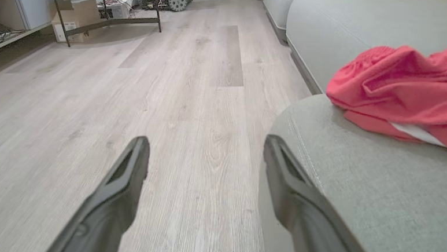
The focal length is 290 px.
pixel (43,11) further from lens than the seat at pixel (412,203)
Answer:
Yes.
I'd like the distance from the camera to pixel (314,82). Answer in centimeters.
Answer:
Pixel (314,82) sits about 113.8 cm away.
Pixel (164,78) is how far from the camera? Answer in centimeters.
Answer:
About 148.2 cm.
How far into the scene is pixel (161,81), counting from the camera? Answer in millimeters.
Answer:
It's about 1457 mm away.
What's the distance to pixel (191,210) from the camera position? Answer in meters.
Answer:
Approximately 0.765 m.
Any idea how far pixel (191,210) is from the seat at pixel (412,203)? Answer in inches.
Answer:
Roughly 21.9 in.
